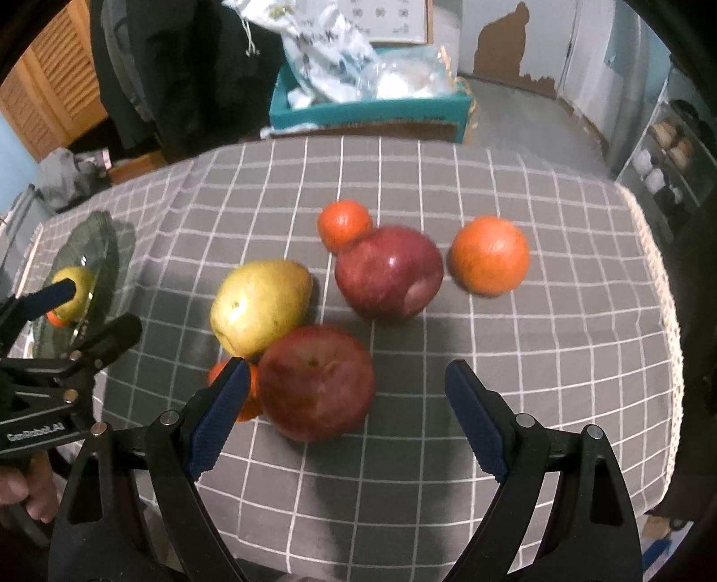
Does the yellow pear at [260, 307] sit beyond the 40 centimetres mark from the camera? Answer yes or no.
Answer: No
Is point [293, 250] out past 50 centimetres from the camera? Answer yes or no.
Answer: No
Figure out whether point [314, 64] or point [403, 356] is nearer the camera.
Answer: point [403, 356]
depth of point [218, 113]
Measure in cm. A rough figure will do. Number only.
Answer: 54
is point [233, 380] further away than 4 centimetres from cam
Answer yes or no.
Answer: Yes
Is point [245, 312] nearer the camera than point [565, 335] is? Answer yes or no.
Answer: Yes
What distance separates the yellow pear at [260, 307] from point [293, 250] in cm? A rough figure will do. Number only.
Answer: 10
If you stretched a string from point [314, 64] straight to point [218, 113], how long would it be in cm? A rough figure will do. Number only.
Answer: 31
